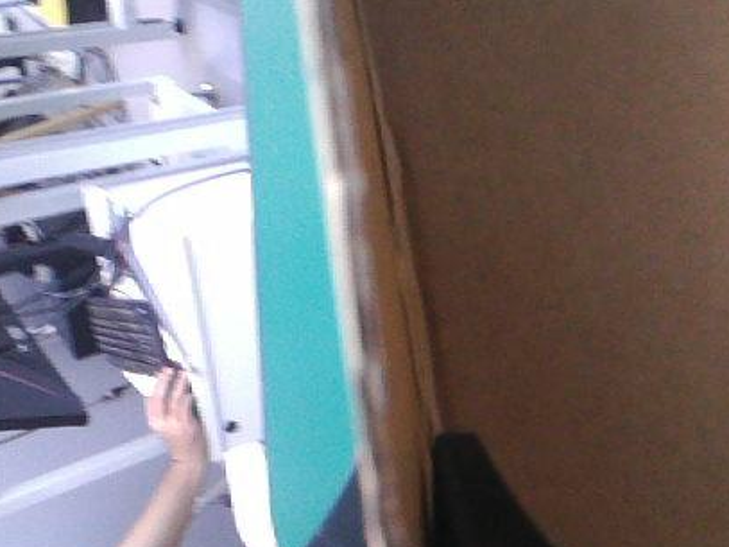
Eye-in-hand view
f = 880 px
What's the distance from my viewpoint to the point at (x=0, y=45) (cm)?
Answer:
about 237.8cm
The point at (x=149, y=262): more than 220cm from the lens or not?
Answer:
no
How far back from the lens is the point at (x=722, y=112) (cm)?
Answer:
about 16.6cm
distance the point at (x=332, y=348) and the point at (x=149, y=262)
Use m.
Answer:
about 0.924m
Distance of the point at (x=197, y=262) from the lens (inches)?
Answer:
about 52.8in
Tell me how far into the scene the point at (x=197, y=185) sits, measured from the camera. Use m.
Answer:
about 1.454m
